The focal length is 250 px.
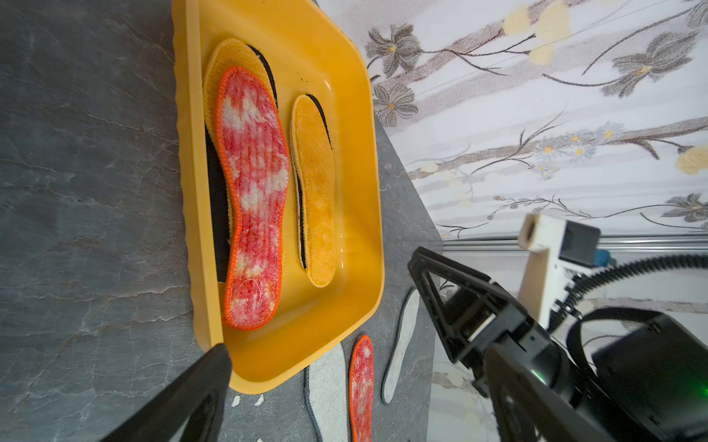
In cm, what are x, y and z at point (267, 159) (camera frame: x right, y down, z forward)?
(-9.3, -5.6, 24.8)

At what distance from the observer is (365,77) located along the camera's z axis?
1.142 feet

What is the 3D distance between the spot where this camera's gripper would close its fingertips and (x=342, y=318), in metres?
0.23

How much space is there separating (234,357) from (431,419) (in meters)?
0.78

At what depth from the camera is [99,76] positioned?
0.18 m

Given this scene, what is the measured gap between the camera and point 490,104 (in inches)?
20.11

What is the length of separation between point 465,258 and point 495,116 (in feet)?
1.81

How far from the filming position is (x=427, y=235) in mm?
794

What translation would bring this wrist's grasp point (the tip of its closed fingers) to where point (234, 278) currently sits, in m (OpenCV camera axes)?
(-0.113, 0.000, 0.127)

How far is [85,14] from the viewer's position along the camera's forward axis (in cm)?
17.2

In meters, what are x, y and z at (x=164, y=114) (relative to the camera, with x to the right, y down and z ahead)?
(-0.166, -0.083, 0.209)

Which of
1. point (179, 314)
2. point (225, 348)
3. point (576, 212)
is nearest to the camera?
point (225, 348)

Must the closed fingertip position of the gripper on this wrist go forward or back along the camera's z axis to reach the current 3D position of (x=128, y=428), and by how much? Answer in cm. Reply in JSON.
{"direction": "back", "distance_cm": 3.8}

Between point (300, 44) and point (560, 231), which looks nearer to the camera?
point (560, 231)

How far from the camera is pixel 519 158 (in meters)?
0.61

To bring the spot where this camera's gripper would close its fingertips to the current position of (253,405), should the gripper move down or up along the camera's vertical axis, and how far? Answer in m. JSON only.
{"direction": "down", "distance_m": 0.134}

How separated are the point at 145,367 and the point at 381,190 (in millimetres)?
434

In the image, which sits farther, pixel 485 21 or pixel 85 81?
pixel 485 21

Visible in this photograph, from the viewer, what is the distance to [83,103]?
0.17 m

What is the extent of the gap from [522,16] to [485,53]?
0.213ft

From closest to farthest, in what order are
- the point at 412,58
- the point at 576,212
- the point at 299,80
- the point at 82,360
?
the point at 82,360, the point at 299,80, the point at 412,58, the point at 576,212

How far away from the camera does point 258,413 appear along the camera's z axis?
26.5 cm

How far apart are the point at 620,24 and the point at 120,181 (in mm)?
653

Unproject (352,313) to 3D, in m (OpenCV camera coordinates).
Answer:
(-0.010, 0.117, 0.325)

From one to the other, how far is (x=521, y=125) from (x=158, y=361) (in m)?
0.68

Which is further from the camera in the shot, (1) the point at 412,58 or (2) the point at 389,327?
(2) the point at 389,327

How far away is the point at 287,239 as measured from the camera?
1.000 ft
